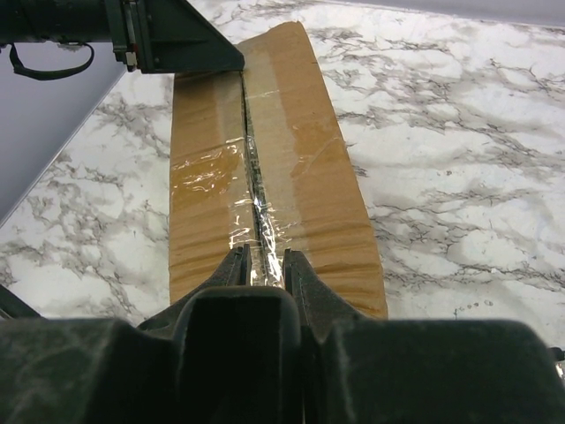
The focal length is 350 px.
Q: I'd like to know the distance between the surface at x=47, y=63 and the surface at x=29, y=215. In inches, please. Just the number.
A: 11.2
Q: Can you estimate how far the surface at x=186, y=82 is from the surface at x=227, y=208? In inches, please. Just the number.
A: 5.9
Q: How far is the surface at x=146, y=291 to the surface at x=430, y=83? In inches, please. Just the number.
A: 20.2
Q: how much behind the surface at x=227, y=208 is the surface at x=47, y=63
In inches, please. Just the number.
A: 15.0
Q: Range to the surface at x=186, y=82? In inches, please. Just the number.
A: 12.8
